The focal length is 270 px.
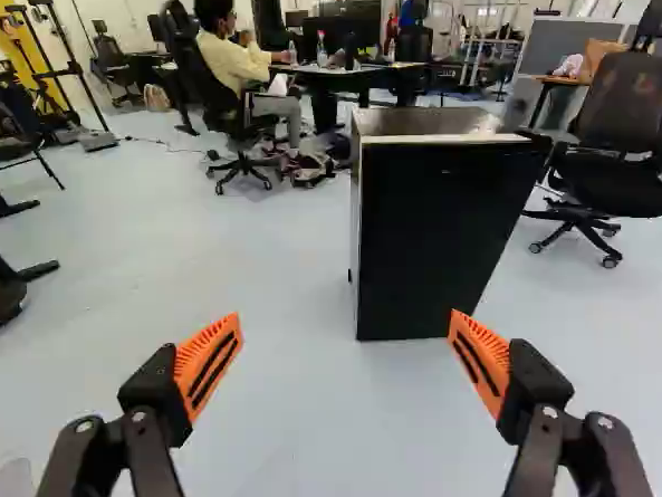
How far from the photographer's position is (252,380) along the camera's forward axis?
39.43 inches

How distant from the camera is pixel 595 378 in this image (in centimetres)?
92.5

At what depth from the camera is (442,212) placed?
72.9 cm

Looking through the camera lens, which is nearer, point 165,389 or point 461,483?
point 165,389

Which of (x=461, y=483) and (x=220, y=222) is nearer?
(x=461, y=483)

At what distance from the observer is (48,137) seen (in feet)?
11.587

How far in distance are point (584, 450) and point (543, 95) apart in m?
3.713

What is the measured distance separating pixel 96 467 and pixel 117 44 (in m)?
7.304

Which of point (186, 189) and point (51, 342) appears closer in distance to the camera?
point (51, 342)

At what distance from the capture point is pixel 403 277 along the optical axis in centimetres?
88.1

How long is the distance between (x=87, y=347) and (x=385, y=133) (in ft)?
4.792

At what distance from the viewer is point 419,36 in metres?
2.468

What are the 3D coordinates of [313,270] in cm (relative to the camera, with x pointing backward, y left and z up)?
(-146.8, 9.5, -12.8)

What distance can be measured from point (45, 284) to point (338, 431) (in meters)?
1.760

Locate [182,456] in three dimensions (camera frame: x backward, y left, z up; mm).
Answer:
(-819, 466, -654)

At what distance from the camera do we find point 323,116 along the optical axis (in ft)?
12.230

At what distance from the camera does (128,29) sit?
16.955ft
